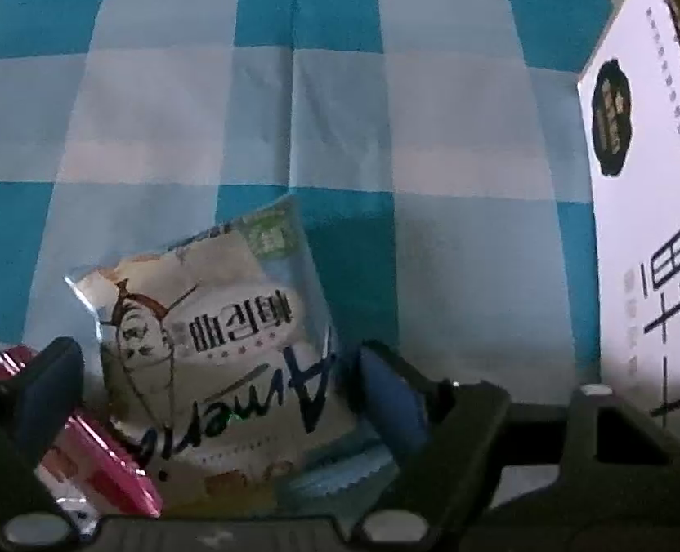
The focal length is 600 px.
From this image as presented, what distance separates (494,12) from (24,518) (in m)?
0.234

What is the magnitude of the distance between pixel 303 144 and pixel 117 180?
0.061 m

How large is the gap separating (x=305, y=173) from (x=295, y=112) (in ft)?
0.078

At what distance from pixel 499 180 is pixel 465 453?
0.134 m

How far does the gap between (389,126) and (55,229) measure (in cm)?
11.4

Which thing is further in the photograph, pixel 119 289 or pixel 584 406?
pixel 119 289

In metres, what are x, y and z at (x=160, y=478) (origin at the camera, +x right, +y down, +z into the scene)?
(-0.042, 0.051, 0.139)

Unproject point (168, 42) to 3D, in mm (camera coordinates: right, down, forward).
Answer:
(-61, -85, 204)

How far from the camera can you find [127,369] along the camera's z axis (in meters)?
0.145

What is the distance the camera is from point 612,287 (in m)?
0.173

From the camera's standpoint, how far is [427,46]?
21.3 cm

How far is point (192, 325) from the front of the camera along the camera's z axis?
15.1 centimetres

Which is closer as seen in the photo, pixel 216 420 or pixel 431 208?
pixel 216 420

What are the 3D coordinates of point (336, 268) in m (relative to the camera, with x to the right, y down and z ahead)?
(-0.001, -0.002, 0.178)

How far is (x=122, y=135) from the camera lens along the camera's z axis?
18.9cm

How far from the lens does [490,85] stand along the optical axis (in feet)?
0.687

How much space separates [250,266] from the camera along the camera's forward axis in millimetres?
157

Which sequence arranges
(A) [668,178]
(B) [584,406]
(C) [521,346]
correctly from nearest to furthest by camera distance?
(B) [584,406] → (A) [668,178] → (C) [521,346]

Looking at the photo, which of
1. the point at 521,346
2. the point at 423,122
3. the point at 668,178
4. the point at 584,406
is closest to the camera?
the point at 584,406

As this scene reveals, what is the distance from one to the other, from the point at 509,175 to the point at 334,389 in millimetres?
95

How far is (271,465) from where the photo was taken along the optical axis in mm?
145

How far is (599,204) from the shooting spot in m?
0.189
